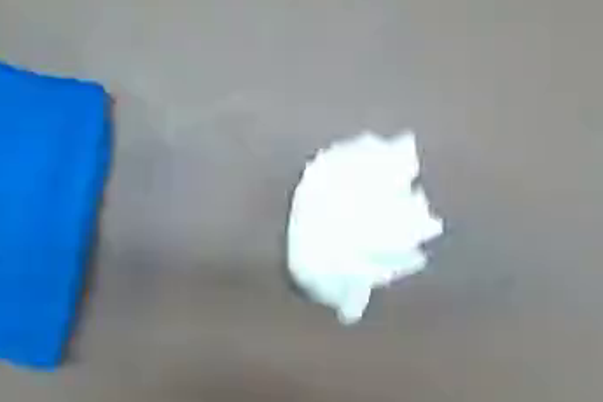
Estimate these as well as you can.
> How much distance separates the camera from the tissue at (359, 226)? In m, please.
0.439 m
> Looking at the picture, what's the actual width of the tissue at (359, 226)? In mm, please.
101 mm
